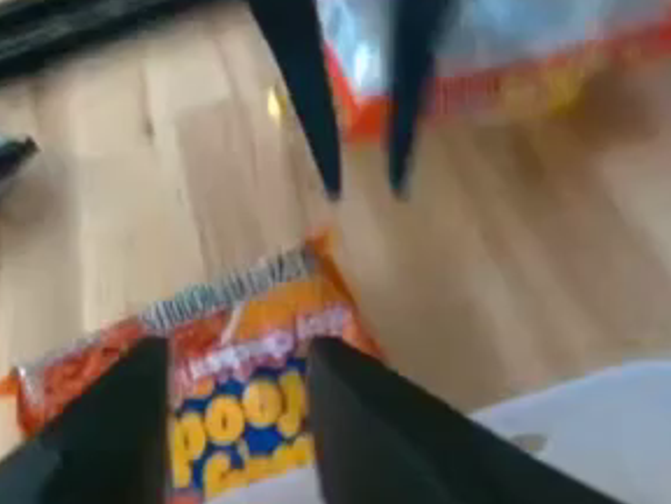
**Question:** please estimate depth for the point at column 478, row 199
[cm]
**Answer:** 32.6

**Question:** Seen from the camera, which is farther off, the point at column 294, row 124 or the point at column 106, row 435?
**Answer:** point at column 294, row 124

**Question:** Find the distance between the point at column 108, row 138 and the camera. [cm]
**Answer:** 39.4

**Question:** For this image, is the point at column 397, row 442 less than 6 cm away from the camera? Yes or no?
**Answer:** No.

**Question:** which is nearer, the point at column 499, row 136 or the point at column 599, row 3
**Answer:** point at column 599, row 3

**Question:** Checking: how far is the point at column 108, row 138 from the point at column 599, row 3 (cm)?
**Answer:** 23.9

